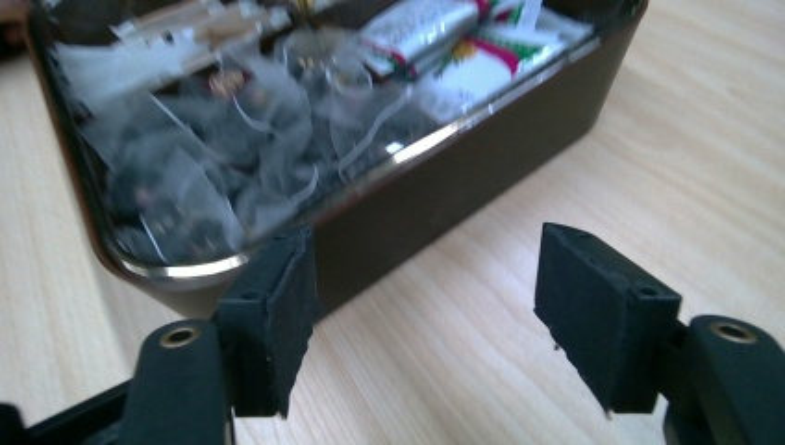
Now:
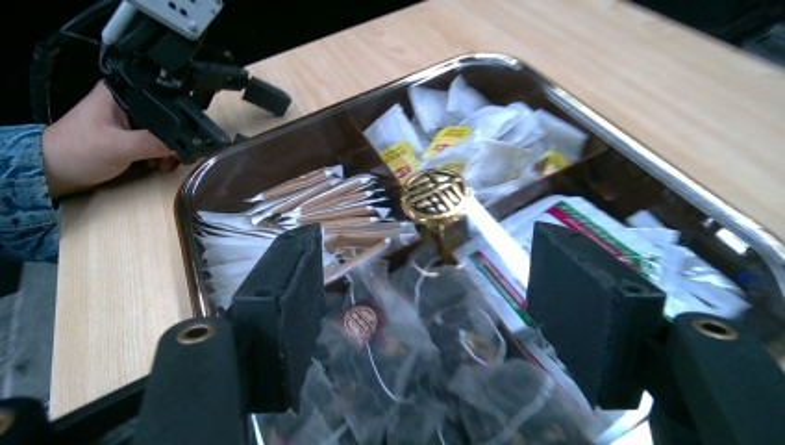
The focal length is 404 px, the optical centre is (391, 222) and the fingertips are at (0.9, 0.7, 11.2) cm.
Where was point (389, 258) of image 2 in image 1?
[261, 42]
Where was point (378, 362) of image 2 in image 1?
[245, 107]
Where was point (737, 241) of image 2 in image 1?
out of view
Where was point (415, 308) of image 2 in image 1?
[284, 67]
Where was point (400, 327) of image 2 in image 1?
[269, 81]
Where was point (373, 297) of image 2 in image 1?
[241, 67]
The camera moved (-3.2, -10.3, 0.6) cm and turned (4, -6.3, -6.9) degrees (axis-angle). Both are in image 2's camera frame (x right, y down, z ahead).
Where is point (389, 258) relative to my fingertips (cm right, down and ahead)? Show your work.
In image 1: (261, 42)
Lens distortion: small
Corrected for the turn = (261, 42) rotated by (-4, 6.3, 6.9) degrees = (331, 68)
Parallax in y = 68 - 258 = -190 px
Pixels from centre = 68 - 222 = -154 px
Depth = (focal length * move down - pixels from centre * move ahead) / parallax = (404 * (-10.3) - (-154) * 0.6) / (-190) = (-4161.2 - (-92.4)) / (-190) = -4068.8 / (-190) = 21.4 cm
Right of the camera = (x - centre x) * depth / focal length = (389 - 391) * 21.4 / 404 = -0.1 cm
Down from the camera = (y - centre y) * depth / focal length = (258 - 222) * 21.4 / 404 = 1.9 cm
From the fingertips = (right, down, depth) - fingertips = (-0.1, 1.9, 21.4) - (0.9, 0.7, 11.2) = (-1.0, 1.2, 10.2) cm
Would the fingertips close on that exact spot? no
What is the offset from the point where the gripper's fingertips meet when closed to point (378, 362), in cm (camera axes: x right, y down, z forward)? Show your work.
In image 1: (245, 107)
Lens distortion: small
Corrected for the turn = (245, 107) rotated by (-4, 6.3, 6.9) degrees = (308, 127)
Parallax in y = 127 - 362 = -235 px
Pixels from centre = 127 - 222 = -95 px
Depth = (focal length * move down - pixels from centre * move ahead) / parallax = (404 * (-10.3) - (-95) * 0.6) / (-235) = (-4161.2 - (-57)) / (-235) = -4104.2 / (-235) = 17.5 cm
Right of the camera = (x - centre x) * depth / focal length = (378 - 391) * 17.5 / 404 = -0.6 cm
Down from the camera = (y - centre y) * depth / focal length = (362 - 222) * 17.5 / 404 = 6.1 cm
From the fingertips = (right, down, depth) - fingertips = (-0.6, 6.1, 17.5) - (0.9, 0.7, 11.2) = (-1.5, 5.4, 6.3) cm
Would the fingertips close on that exact spot? no
